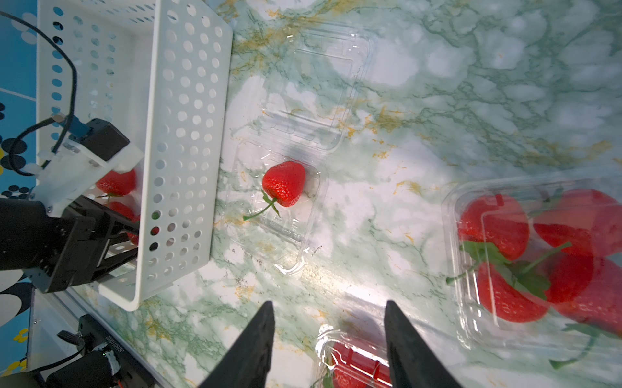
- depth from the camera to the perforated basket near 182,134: 211 mm
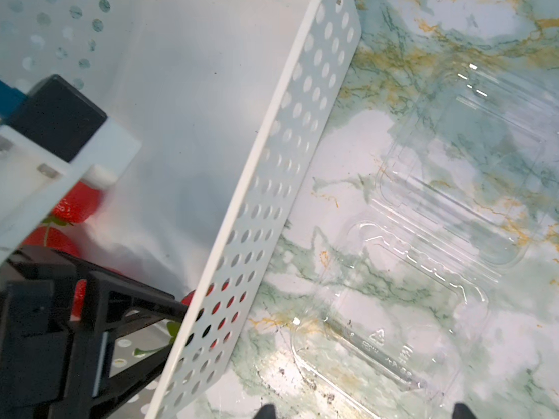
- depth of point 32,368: 161 mm
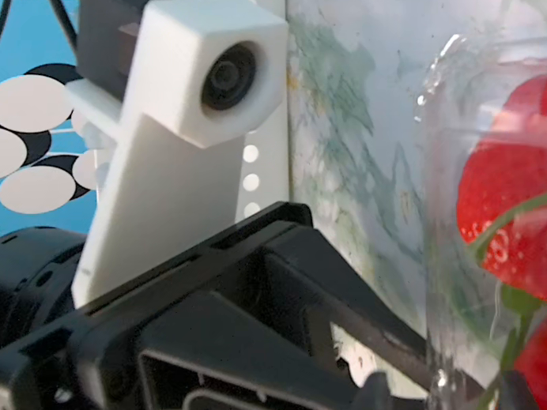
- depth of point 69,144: 725 mm
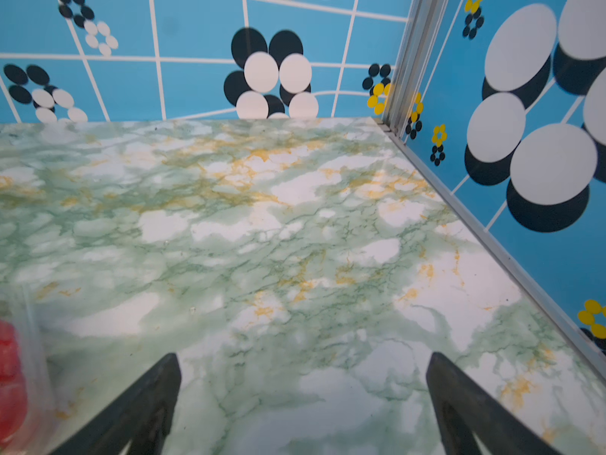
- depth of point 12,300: 175 mm
